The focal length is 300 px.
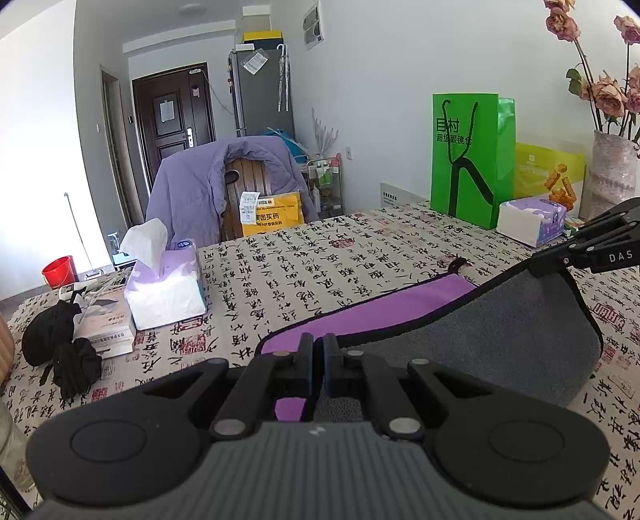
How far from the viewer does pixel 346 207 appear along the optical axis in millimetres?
2088

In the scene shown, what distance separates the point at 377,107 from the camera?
1383mm

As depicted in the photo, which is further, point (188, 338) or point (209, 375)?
point (188, 338)

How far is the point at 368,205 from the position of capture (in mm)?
1783

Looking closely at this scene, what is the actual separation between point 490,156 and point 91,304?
0.723m

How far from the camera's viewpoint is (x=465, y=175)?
0.532 metres

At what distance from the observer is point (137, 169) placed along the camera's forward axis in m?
3.513

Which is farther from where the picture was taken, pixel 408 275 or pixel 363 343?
pixel 408 275

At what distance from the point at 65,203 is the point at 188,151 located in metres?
1.998

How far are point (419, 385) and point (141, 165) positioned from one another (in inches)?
182.57

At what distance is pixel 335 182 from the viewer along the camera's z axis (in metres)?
2.054

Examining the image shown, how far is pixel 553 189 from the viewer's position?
0.543 m

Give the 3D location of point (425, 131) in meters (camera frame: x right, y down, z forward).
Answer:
(0.450, -0.565, 1.109)

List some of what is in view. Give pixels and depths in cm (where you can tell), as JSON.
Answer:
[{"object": "flower vase", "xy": [612, 172]}, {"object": "tissue box", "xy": [163, 285], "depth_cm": 32.0}, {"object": "black cloth", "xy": [60, 347]}]

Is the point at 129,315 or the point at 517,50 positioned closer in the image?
the point at 129,315

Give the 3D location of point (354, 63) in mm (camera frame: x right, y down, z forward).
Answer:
(208, -1165, 1426)

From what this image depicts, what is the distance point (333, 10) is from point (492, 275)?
195.3cm

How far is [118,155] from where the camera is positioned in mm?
3034
